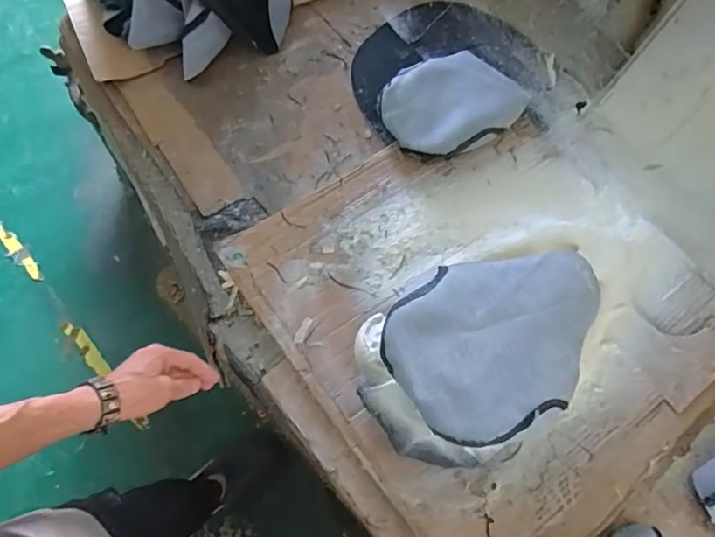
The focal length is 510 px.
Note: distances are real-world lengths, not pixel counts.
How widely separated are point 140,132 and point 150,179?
0.093 metres

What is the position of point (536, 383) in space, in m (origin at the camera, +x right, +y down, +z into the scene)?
(0.188, 0.121, 0.534)

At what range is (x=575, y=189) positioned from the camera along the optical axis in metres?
0.820

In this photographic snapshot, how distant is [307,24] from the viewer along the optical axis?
0.907 m

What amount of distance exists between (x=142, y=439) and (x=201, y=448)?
6.22 inches

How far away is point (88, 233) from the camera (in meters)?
1.575

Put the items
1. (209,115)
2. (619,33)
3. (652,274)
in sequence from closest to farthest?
(652,274), (209,115), (619,33)

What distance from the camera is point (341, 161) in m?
0.822

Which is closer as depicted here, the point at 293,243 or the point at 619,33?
the point at 293,243

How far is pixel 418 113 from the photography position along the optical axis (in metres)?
0.797

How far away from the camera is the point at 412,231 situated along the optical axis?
0.761m

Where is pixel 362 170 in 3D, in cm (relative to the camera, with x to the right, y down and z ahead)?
(0.8, -15.6, 81.1)

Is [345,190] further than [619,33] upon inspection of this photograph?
No

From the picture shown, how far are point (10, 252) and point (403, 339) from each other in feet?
4.910

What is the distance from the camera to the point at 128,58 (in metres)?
0.862

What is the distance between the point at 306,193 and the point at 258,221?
0.087m

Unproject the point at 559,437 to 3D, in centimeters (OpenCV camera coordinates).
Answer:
(25.7, 21.5, 64.4)

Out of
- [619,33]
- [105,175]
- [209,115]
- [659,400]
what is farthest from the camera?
[105,175]

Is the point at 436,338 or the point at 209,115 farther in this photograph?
the point at 209,115

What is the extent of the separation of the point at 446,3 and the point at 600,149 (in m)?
0.398

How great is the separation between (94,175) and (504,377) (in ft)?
5.235

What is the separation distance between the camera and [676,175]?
0.843 m

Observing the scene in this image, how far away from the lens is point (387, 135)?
833 mm
